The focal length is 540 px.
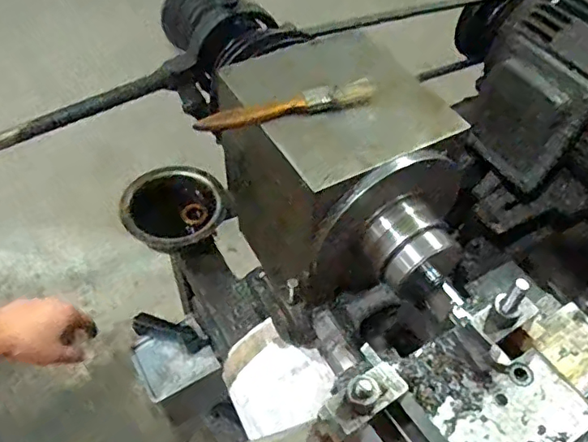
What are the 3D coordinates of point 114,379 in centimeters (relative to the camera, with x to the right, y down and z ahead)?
(-46.0, 40.5, 138.7)

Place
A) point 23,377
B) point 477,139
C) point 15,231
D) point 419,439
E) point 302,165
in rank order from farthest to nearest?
point 15,231 → point 23,377 → point 477,139 → point 302,165 → point 419,439

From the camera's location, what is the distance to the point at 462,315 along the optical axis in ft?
1.35

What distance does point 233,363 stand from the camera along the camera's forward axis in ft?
2.07

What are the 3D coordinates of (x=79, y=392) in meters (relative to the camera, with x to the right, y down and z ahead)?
(-0.542, 0.433, 1.371)

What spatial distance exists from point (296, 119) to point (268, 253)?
0.20 metres

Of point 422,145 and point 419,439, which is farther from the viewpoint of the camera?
point 422,145

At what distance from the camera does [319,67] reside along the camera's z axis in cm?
50.5

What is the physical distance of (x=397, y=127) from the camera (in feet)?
1.45

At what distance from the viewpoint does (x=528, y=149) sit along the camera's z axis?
1.966ft

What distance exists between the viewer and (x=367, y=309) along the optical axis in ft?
1.85

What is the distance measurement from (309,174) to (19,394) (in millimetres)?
1275

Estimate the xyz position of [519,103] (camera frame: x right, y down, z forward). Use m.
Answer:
(0.252, -0.131, 0.595)

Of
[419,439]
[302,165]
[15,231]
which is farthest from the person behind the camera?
[15,231]

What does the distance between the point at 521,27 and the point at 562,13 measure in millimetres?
47

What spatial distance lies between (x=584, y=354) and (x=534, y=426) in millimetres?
116

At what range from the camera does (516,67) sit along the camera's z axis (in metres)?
0.59

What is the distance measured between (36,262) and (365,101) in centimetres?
141.6

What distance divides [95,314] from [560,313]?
4.110 ft

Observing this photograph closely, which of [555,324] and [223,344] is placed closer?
[555,324]

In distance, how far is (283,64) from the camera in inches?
19.78

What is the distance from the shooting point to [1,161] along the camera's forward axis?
5.489 ft

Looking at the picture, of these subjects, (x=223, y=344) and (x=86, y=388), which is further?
(x=86, y=388)
